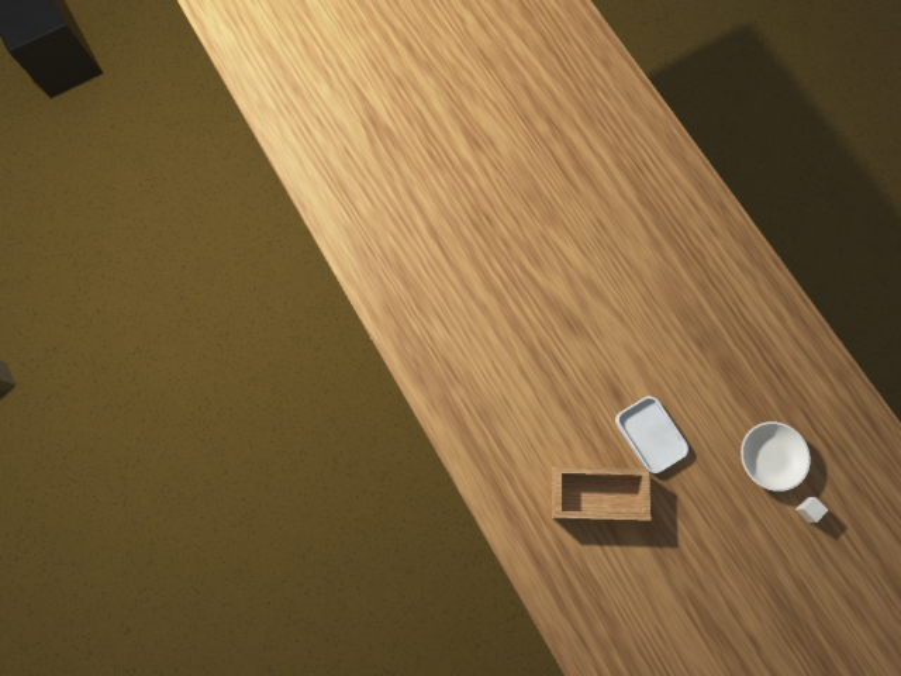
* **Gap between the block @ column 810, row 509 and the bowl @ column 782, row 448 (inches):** 1
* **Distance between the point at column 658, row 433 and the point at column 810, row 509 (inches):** 9
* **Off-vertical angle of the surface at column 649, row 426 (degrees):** 90
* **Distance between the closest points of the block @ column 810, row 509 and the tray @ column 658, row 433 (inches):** 6
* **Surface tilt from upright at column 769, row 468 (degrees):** 88
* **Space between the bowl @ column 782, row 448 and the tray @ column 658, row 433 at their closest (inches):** 3
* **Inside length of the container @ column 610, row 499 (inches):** 4
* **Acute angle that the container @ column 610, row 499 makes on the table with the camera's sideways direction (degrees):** 2
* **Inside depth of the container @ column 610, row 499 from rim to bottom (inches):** 1
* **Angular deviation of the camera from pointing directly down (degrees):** 15
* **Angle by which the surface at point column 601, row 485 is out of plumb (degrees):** 90
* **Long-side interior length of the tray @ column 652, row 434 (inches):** 4
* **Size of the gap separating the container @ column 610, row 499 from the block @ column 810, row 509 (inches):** 8
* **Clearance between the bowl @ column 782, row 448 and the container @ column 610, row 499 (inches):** 5
